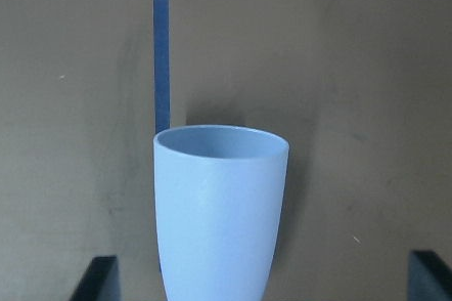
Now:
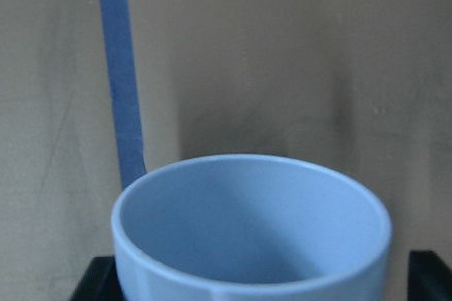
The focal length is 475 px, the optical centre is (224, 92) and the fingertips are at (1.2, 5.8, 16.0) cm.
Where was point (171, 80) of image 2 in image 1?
[188, 82]
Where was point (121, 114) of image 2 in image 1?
[159, 98]
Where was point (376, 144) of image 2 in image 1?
[298, 124]
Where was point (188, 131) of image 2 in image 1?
[194, 112]
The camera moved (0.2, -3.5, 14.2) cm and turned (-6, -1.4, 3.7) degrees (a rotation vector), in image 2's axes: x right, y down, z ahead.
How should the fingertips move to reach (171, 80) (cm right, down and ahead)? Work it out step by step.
In image 1: (188, 82)
Lens distortion: small
Without the rotation = (188, 82) rotated by (6, 1.4, -3.7) degrees = (197, 34)
Disparity in y = 34 - 80 = -46 px
Pixels from centre = 34 - 92 = -58 px
Depth = (focal length · move down - pixels from centre · move ahead) / disparity = (475 · (-3.5) - (-58) · 14.2) / (-46) = (-1662.5 - (-823.6)) / (-46) = -838.9 / (-46) = 18.2 cm
Right of the camera = (x - centre x) · depth / focal length = (171 - 224) · 18.2 / 475 = -2.0 cm
Down from the camera = (y - centre y) · depth / focal length = (80 - 92) · 18.2 / 475 = -0.5 cm
Offset = (right, down, depth) - fingertips = (-2.0, -0.5, 18.2) - (1.2, 5.8, 16.0) = (-3.2, -6.3, 2.2) cm
Between the fingers? no
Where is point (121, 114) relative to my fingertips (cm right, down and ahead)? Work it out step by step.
In image 1: (159, 98)
Lens distortion: small
Without the rotation = (159, 98) rotated by (6, 1.4, -3.7) degrees = (169, 52)
Disparity in y = 52 - 114 = -62 px
Pixels from centre = 52 - 92 = -40 px
Depth = (focal length · move down - pixels from centre · move ahead) / disparity = (475 · (-3.5) - (-40) · 14.2) / (-62) = (-1662.5 - (-568)) / (-62) = -1094.5 / (-62) = 17.7 cm
Right of the camera = (x - centre x) · depth / focal length = (121 - 224) · 17.7 / 475 = -3.8 cm
Down from the camera = (y - centre y) · depth / focal length = (114 - 92) · 17.7 / 475 = 0.8 cm
Offset = (right, down, depth) - fingertips = (-3.8, 0.8, 17.7) - (1.2, 5.8, 16.0) = (-5.0, -5.0, 1.7) cm
Between the fingers? no
